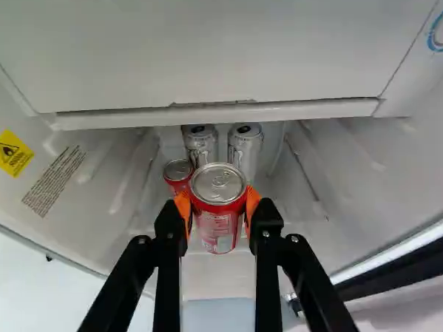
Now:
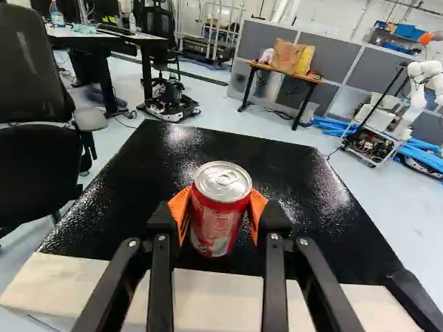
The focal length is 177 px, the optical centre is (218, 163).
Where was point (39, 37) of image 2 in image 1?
out of view
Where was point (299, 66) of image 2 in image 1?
out of view
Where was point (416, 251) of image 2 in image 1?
out of view
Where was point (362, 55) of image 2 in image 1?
out of view
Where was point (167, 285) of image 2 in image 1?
on the gripper
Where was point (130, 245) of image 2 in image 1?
on the gripper
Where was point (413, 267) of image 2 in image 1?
out of view
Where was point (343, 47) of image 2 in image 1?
out of view
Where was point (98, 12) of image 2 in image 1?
out of view
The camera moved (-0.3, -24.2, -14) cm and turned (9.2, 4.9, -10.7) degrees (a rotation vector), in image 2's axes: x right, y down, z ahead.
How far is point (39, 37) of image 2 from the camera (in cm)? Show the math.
Match in image 1: out of view, so can't triangulate
Depth by eye ≈ 60.5 cm
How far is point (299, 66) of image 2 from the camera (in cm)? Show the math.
Match in image 1: out of view, so can't triangulate
Depth by eye ≈ 215.5 cm
